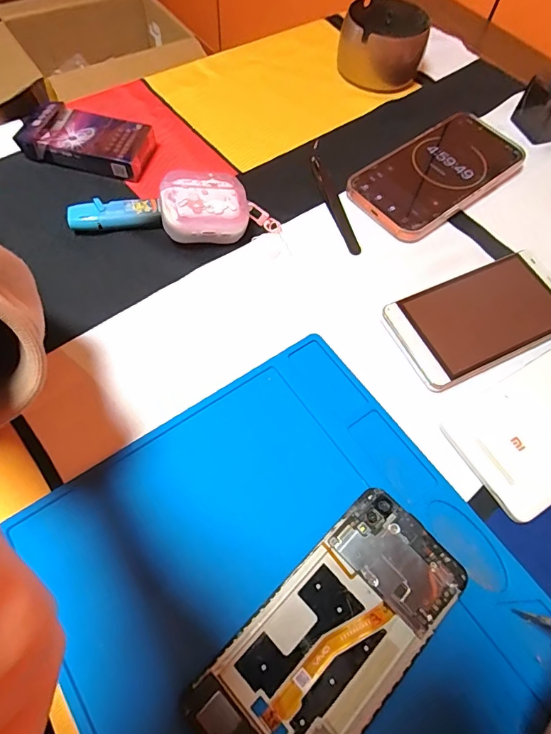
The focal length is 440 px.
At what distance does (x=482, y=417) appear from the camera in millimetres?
285

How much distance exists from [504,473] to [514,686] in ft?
0.358

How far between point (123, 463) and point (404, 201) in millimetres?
298

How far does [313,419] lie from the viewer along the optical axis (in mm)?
284

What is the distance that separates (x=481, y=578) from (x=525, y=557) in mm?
33

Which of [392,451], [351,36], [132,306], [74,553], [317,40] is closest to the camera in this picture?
[74,553]

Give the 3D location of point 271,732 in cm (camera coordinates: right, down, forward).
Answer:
(-0.2, 17.3, 20.6)

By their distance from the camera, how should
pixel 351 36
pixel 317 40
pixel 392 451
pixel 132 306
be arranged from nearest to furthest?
pixel 392 451
pixel 132 306
pixel 351 36
pixel 317 40

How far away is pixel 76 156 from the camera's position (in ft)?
1.180

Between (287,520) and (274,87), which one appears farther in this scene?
(274,87)

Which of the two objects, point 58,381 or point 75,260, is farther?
point 75,260

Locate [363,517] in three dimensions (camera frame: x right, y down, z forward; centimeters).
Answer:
(5.0, 8.6, 24.8)

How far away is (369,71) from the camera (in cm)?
44.0

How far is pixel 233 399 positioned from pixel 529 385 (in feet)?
0.656

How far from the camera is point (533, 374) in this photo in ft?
0.982

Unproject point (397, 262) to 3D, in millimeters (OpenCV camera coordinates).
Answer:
(97, -83, 346)

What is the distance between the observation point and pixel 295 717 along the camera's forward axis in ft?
0.687

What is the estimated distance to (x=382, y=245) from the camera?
35.3cm

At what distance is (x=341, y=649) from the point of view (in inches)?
8.76

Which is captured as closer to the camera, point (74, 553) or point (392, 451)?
point (74, 553)

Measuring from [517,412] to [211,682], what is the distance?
23.9 centimetres

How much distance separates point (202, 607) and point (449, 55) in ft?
1.897

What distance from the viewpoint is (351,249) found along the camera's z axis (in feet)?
1.149
